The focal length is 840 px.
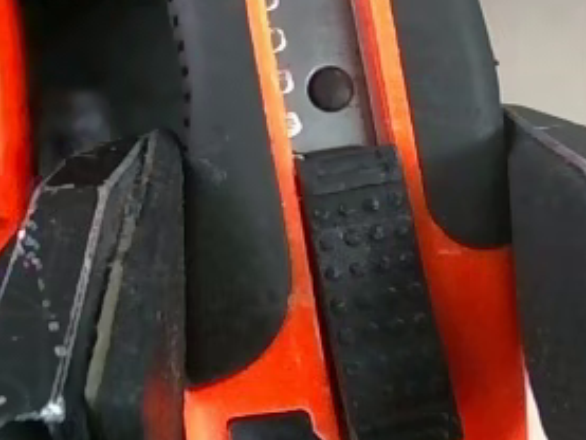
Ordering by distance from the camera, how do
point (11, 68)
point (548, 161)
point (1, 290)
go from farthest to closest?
point (11, 68)
point (548, 161)
point (1, 290)

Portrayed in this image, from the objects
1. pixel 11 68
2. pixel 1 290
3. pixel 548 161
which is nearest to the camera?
pixel 1 290

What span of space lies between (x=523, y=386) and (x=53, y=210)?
0.057m

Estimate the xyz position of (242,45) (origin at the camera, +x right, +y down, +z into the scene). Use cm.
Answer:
(-0.6, -2.2, 10.3)

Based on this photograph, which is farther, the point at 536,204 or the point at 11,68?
the point at 11,68

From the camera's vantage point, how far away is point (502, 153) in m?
0.102

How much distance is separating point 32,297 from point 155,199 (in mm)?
25

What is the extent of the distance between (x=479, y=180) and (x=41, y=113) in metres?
0.063

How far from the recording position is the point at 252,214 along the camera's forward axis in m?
0.100

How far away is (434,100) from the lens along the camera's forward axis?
0.102 metres

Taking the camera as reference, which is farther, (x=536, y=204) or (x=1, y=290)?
(x=536, y=204)

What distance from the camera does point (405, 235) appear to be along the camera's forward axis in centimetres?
10.0

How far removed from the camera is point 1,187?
0.112 meters

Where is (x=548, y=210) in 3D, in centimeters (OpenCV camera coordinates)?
(2.7, -0.1, 8.9)

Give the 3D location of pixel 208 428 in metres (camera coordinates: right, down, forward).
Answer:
(-0.010, 0.023, 0.097)

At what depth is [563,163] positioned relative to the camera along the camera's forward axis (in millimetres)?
85

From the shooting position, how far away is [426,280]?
10.0cm

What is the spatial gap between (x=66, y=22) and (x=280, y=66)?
0.042 meters

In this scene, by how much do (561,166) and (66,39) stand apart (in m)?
0.076

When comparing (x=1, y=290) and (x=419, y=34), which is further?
(x=419, y=34)

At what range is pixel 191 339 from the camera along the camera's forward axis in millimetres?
98

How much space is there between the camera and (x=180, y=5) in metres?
0.106
